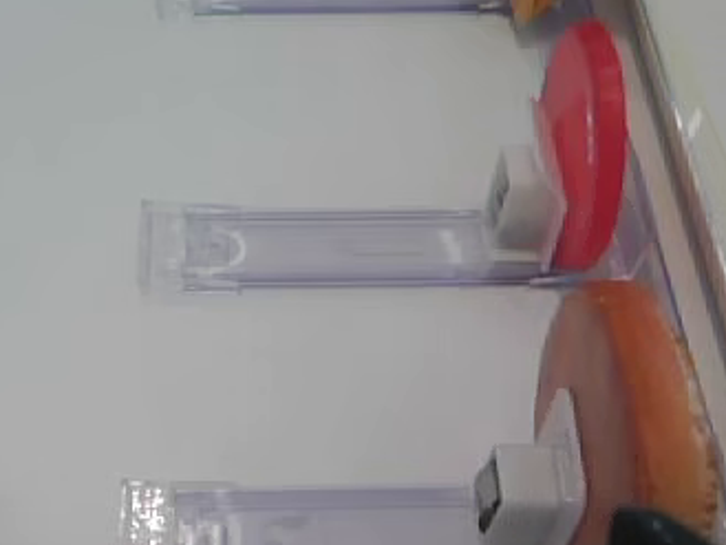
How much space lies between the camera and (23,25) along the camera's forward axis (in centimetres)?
45.6

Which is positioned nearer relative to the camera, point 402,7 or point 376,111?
point 376,111

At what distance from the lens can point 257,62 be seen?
1.484 feet

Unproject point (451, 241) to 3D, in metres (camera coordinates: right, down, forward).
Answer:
(0.032, -0.011, 0.400)

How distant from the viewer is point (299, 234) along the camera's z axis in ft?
1.30

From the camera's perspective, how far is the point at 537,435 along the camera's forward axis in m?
0.33

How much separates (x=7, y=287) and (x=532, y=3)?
0.791 feet

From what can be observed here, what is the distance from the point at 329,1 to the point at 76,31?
0.363 ft

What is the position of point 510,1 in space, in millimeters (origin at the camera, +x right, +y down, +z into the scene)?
(63, -116, 472)

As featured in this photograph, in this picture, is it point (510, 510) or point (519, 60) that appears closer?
point (510, 510)

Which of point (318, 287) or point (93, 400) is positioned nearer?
point (93, 400)

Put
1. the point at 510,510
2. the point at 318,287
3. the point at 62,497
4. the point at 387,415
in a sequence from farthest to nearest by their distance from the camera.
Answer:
the point at 318,287 > the point at 387,415 > the point at 62,497 > the point at 510,510

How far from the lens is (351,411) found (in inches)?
13.91

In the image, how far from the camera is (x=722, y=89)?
460 mm

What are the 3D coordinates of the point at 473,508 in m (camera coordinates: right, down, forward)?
(0.034, 0.073, 0.335)

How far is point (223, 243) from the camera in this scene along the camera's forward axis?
392mm

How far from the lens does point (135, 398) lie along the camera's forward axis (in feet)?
1.15

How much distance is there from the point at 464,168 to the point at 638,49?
4.05 inches

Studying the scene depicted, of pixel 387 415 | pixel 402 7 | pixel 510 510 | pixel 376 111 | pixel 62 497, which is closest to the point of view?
pixel 510 510

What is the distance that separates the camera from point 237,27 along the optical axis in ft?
1.52

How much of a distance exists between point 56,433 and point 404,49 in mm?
223

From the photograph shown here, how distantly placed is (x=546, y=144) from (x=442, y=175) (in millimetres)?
63

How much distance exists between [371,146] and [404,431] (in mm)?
127
